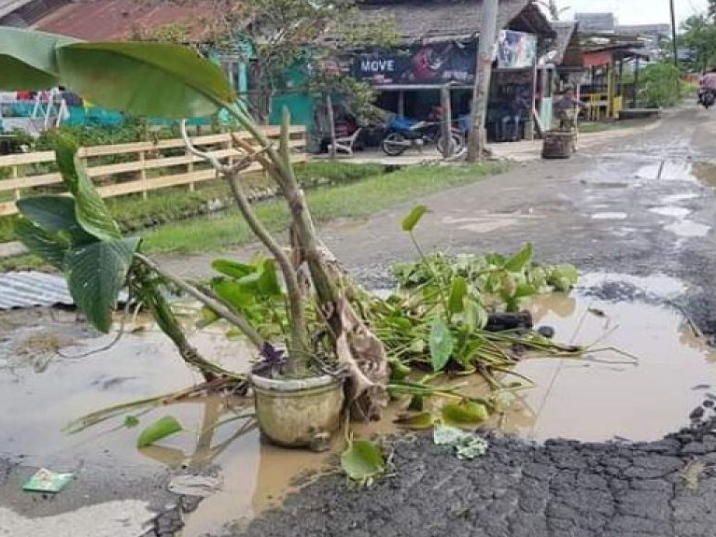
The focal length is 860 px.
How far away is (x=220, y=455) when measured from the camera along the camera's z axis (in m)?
4.19

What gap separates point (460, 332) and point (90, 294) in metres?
2.21

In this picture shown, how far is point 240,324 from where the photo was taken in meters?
4.37

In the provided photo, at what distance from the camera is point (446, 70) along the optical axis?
2070 cm

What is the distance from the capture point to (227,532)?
3.41m

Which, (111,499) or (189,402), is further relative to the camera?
(189,402)

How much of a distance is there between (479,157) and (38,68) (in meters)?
15.3

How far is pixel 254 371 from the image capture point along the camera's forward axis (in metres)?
4.29

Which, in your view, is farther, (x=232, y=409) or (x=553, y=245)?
(x=553, y=245)

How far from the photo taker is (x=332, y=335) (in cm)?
438

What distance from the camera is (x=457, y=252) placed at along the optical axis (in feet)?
29.6

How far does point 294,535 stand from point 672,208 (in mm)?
9239

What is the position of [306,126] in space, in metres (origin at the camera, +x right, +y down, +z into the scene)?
(-1.30, -3.55, 21.78)

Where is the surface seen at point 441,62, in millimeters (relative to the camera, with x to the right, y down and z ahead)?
(1931, -4837, 20728)

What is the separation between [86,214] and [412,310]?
2.48 m

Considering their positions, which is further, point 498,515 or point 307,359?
point 307,359

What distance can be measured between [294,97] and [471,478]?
19124mm

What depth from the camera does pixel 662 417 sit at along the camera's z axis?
4.56m

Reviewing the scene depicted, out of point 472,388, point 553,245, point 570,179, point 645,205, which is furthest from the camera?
point 570,179

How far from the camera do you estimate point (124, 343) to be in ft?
20.1

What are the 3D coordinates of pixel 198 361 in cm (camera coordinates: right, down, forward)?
(-90, 52, 479)

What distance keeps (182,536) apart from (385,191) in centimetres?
1099

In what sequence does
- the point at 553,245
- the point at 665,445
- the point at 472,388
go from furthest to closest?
the point at 553,245, the point at 472,388, the point at 665,445
